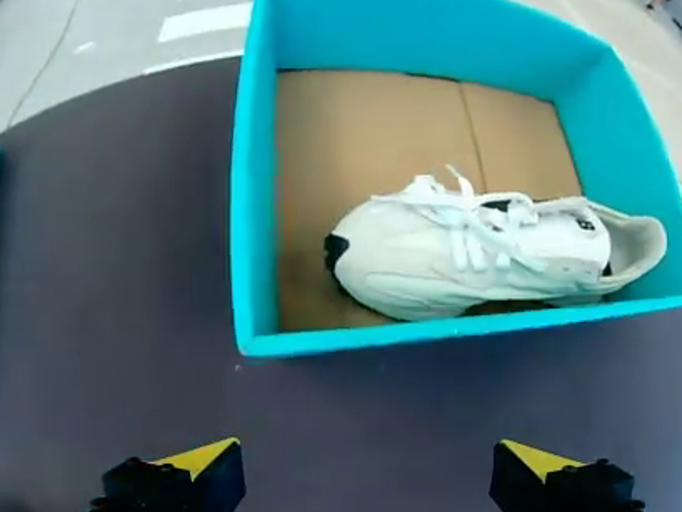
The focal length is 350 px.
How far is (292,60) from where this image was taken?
0.332 meters

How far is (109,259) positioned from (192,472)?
0.282 metres

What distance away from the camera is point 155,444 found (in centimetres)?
24.2

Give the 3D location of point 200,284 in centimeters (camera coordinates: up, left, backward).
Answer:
(-2.1, 12.0, -28.4)

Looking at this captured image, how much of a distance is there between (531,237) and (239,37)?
1.298 feet

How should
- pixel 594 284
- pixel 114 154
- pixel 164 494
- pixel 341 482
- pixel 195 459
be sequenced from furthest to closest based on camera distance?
pixel 114 154 > pixel 341 482 > pixel 594 284 > pixel 195 459 > pixel 164 494

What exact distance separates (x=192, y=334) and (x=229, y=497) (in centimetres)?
20.8

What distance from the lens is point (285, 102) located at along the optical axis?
335 millimetres

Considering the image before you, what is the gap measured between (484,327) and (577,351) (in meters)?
0.242

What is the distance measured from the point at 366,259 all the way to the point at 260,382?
0.436 ft

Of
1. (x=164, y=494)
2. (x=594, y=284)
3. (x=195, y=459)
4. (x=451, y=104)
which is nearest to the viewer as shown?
(x=164, y=494)

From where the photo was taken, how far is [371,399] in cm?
27.2

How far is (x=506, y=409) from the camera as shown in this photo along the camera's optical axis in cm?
27.9

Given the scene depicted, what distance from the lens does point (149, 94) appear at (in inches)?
13.11

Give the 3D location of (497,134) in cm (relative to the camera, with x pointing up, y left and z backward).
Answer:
(14.5, -17.2, -35.6)

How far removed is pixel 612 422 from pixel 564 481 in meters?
0.374

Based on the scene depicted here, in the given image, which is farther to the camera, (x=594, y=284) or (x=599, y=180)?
(x=599, y=180)

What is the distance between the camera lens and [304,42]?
307 millimetres

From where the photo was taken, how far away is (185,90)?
33.7 cm

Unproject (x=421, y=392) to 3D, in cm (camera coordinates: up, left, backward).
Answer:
(-11.5, -6.8, -27.7)

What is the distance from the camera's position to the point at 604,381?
0.297 meters

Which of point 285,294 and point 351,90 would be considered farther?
point 351,90

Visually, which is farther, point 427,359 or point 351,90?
point 351,90
